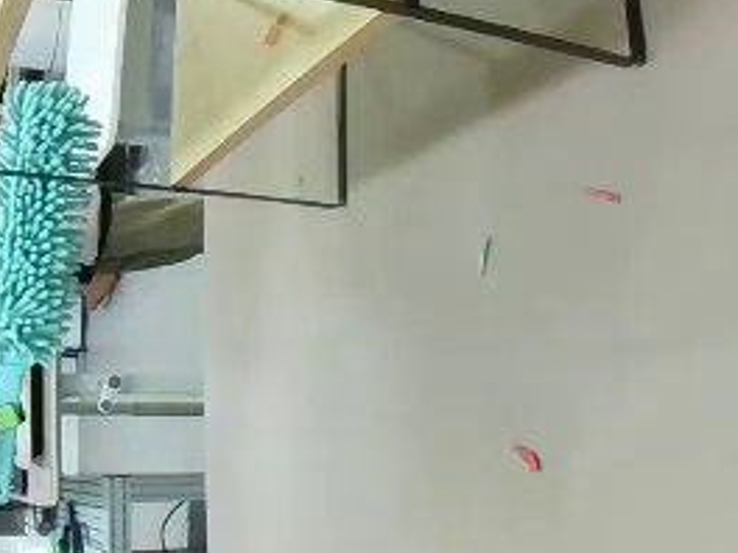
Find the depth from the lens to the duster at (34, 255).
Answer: 92.6 centimeters
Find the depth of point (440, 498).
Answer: 72.9 centimeters
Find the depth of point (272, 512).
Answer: 102.2 centimeters
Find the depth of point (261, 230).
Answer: 109.9 centimeters
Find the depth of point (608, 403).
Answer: 57.1 centimeters
